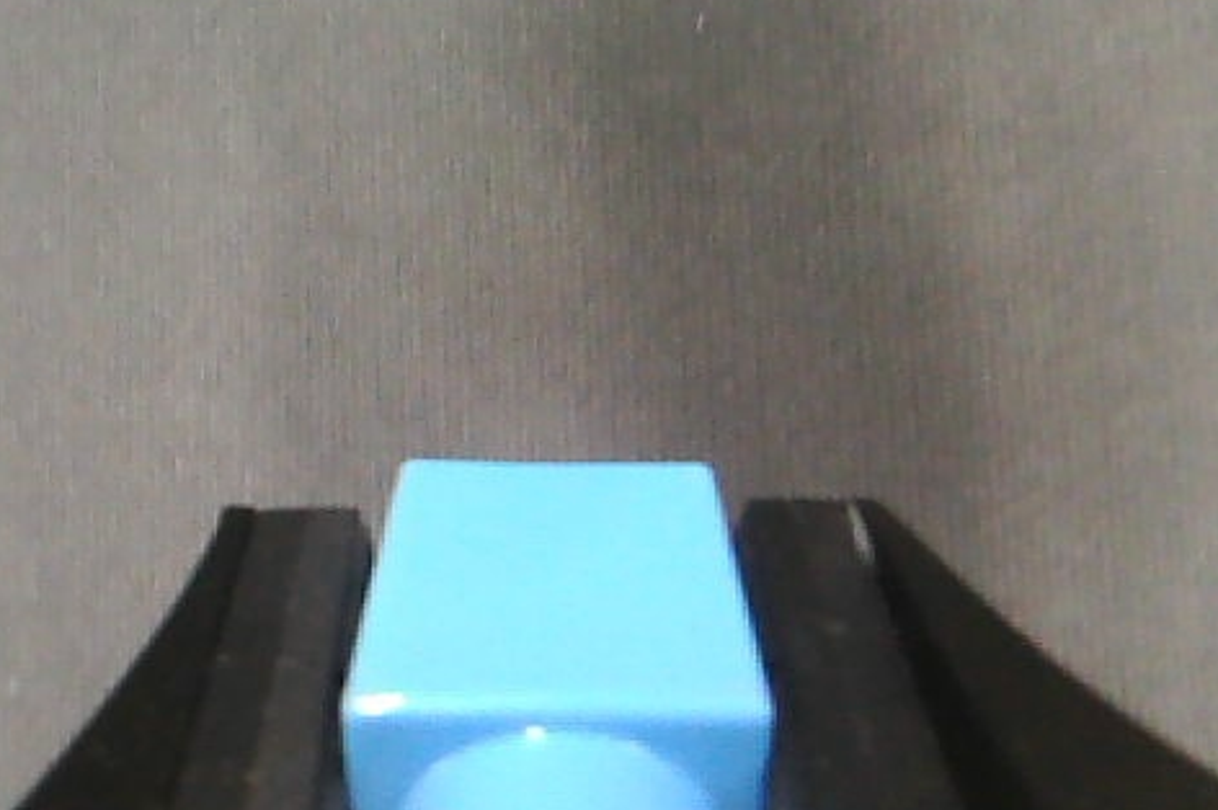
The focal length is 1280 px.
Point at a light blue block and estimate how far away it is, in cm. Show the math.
Location: (556, 708)
Opposite edges: (347, 688), (767, 688)
Size in the image = 767 − 347 = 420 px
True size ≈ 2.7 cm
Distance = focal length × true size ÷ size in the image = 1280 × 2.7 ÷ 420 = 8.2 cm
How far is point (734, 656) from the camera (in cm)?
8.4
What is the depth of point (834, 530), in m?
0.101
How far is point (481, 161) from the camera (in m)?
0.251
